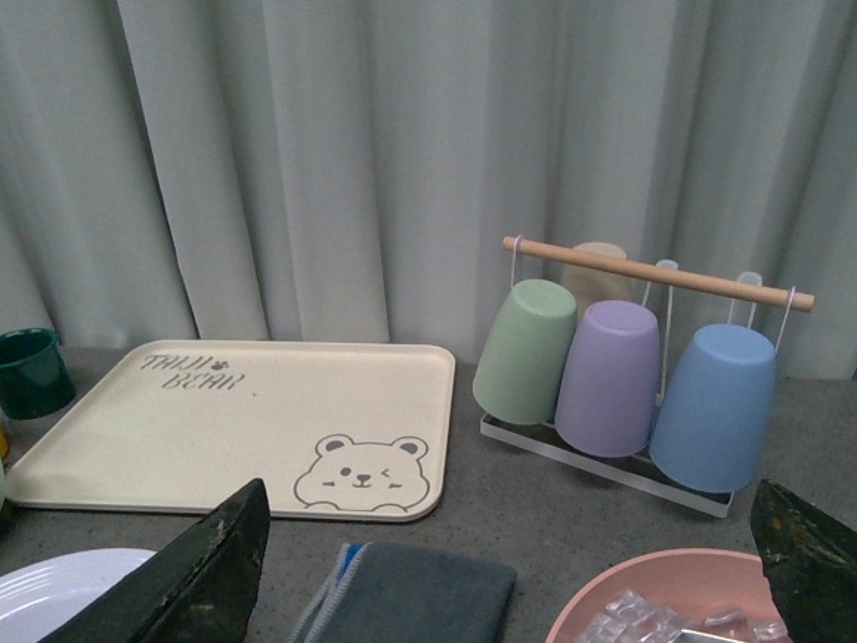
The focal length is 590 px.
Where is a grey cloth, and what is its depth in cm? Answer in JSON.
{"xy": [405, 627], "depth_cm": 38.1}
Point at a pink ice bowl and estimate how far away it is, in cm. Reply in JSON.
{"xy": [579, 614], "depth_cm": 31.3}
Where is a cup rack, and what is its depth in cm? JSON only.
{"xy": [668, 275], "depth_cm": 48.9}
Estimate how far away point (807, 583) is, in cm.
8.6
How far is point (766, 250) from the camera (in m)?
0.612
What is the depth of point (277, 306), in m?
0.704
